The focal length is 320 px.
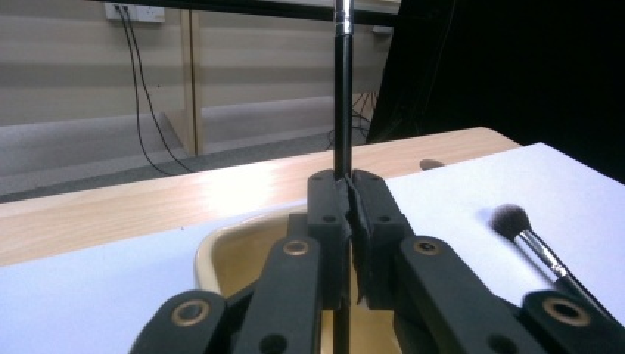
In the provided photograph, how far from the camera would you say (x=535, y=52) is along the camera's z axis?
1.036m

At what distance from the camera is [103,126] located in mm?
1302

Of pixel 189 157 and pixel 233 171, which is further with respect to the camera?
pixel 189 157

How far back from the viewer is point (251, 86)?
1.433 meters

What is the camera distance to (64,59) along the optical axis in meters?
1.002

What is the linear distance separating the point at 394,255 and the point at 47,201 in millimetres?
335

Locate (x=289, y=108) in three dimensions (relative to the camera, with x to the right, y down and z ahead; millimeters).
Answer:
(-121, -376, 1767)

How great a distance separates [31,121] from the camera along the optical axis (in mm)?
1048

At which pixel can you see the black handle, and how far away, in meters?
(341,95), 0.098 meters

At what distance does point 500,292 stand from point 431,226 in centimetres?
8.2

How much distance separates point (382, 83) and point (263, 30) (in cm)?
54.3

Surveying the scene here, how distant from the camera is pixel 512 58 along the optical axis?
1.099 metres

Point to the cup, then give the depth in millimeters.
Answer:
(227, 247), 126 millimeters

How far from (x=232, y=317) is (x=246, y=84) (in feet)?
4.757

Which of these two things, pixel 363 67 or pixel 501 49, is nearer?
pixel 501 49

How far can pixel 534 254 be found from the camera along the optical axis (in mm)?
294

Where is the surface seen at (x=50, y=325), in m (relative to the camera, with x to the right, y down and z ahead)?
(-0.153, 0.087, 0.186)

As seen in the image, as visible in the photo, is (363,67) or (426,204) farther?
(363,67)

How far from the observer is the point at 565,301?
5.8 cm
